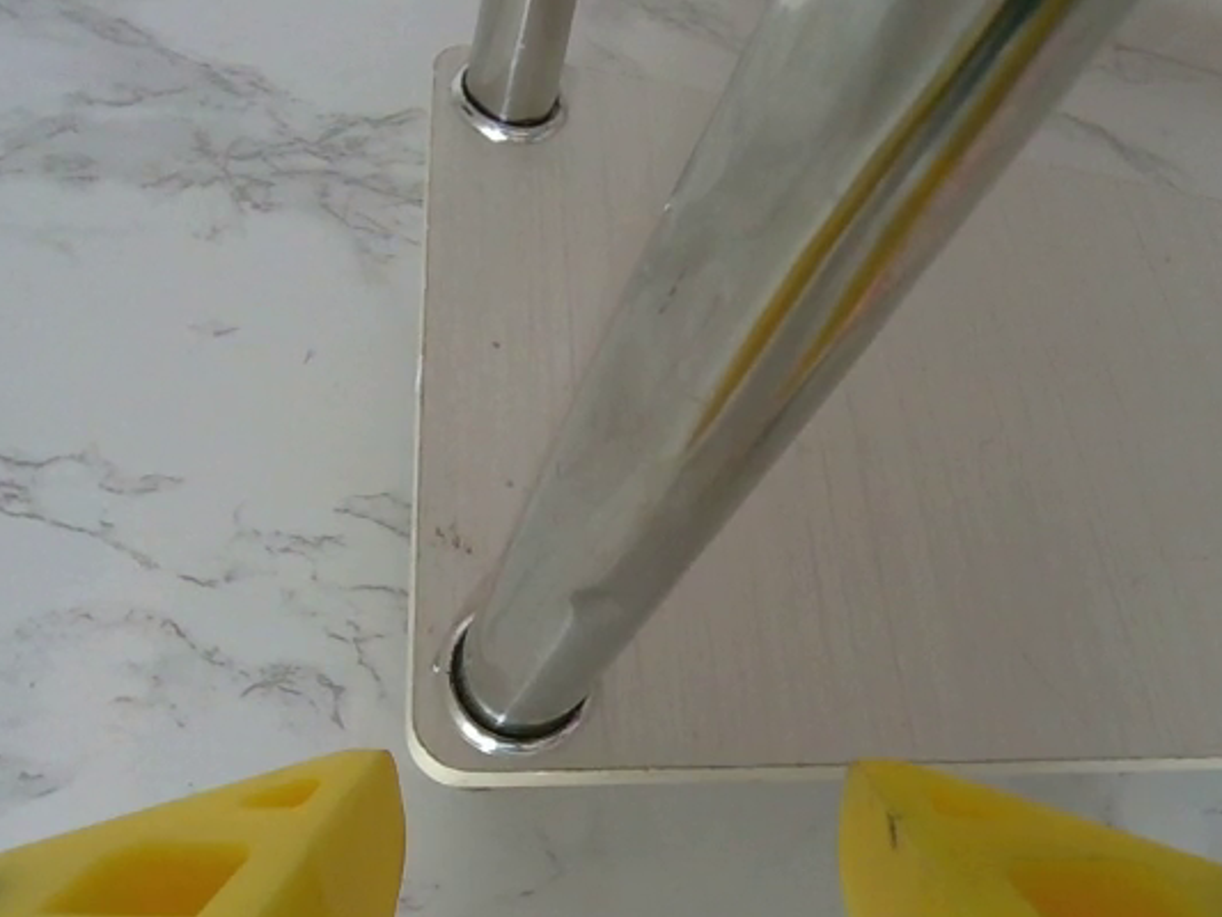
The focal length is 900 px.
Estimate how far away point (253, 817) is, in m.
0.075
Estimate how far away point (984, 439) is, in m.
0.239
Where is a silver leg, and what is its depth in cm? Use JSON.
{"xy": [881, 97], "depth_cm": 4.5}
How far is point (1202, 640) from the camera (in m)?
0.230
